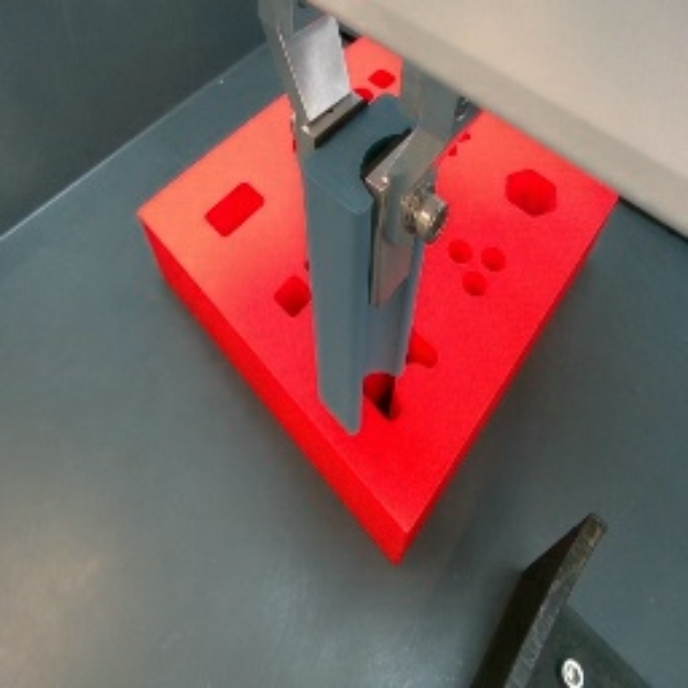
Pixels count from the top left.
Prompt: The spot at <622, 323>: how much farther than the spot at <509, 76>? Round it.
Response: 0.22m

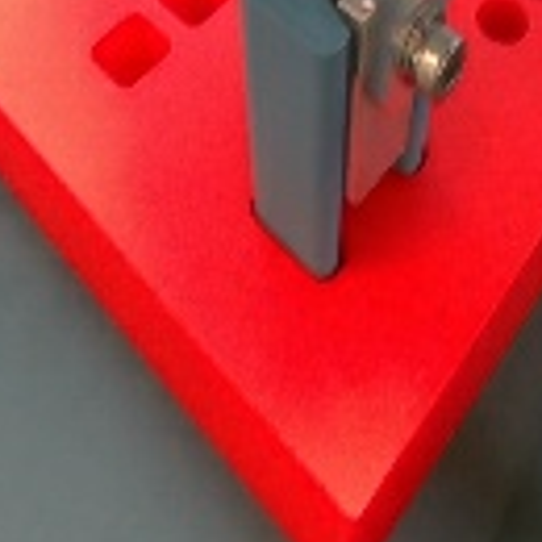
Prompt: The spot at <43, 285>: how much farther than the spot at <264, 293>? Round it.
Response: 0.06m

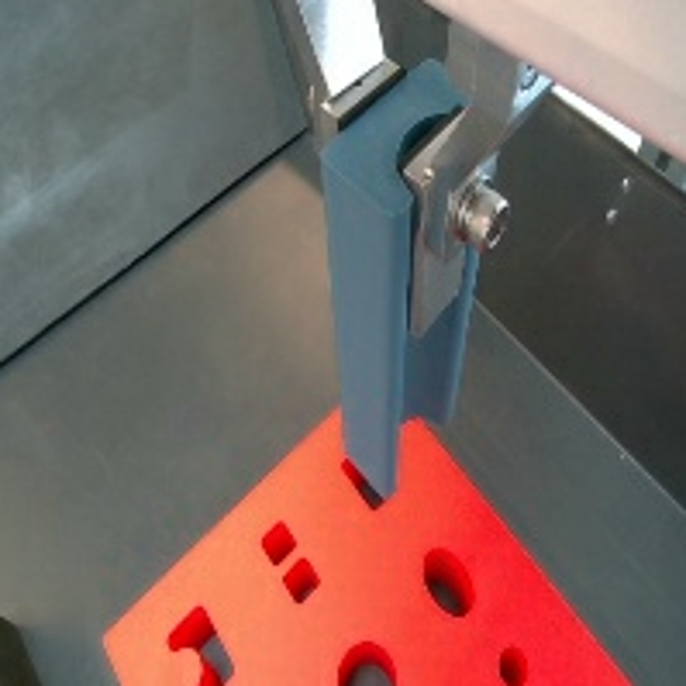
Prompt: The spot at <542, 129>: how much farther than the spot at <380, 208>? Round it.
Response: 0.25m

